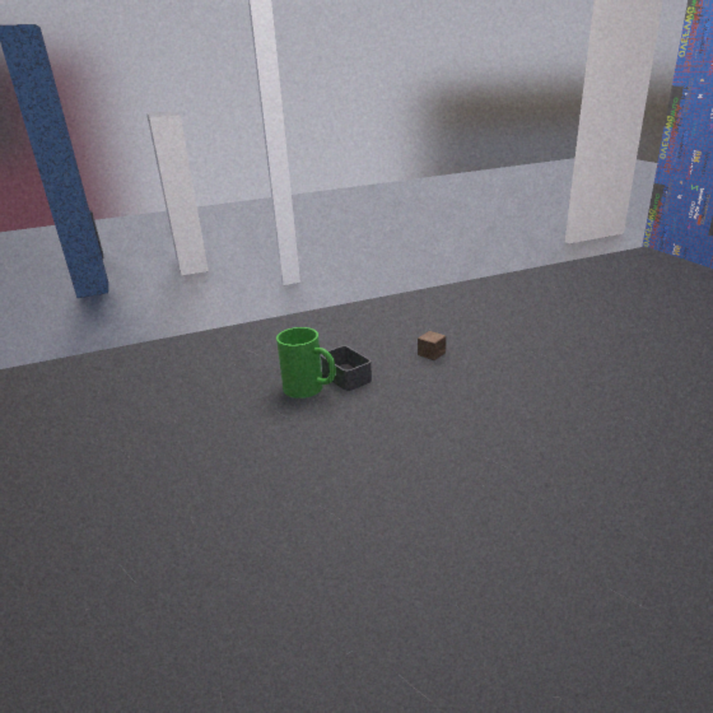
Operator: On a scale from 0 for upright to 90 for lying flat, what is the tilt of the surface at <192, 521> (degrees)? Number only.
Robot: 90
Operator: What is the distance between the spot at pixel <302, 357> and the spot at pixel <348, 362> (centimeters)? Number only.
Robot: 15
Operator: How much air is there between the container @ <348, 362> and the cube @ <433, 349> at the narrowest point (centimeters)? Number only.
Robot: 12
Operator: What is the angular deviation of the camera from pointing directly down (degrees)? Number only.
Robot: 62
